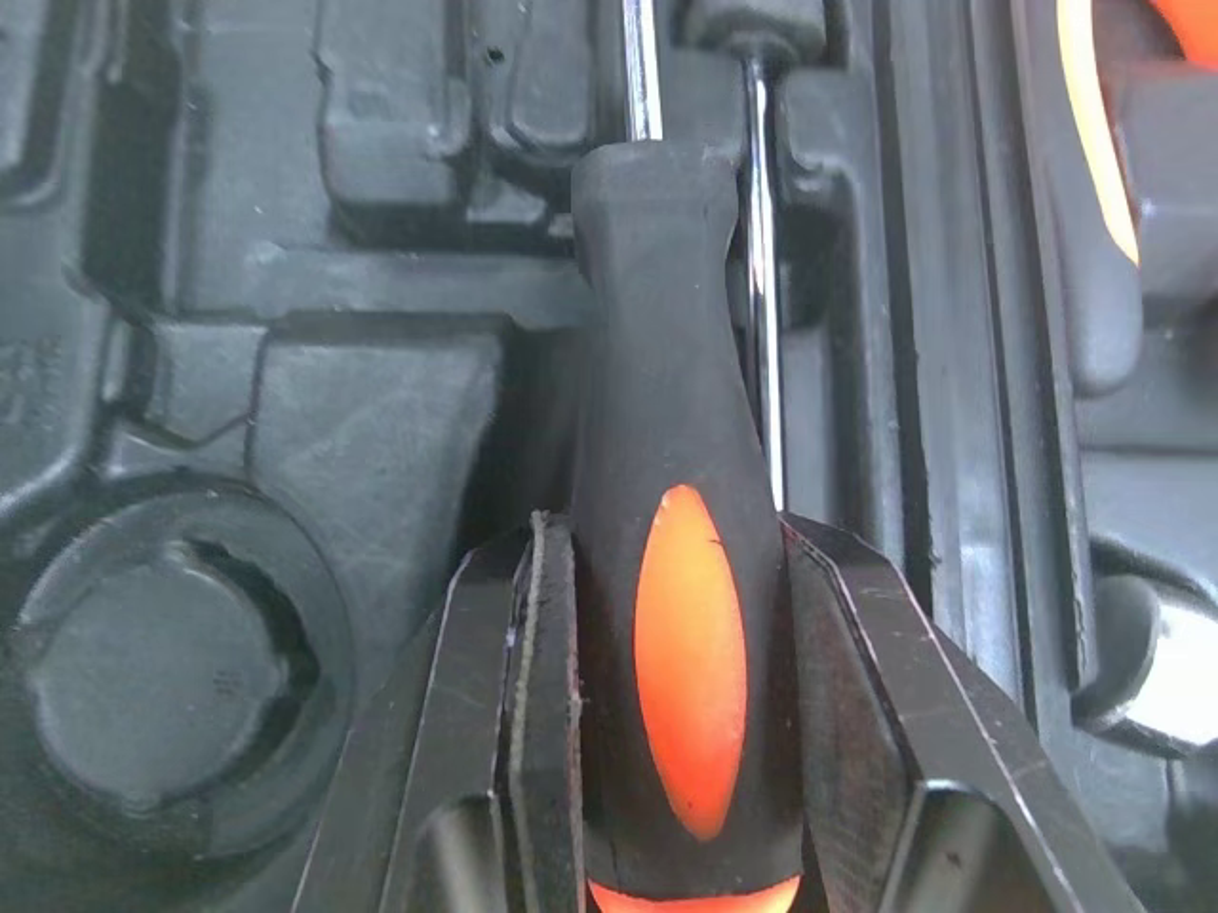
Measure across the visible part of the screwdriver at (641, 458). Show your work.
Real span ≈ 2.1 cm
Opposite edges: (577, 462), (761, 453)
Apparent span = sqrt((761 - 577)^2 + (462 - 453)^2) = 184 px
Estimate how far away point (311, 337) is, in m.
0.108
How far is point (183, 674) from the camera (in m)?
0.101
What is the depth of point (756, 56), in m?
0.118
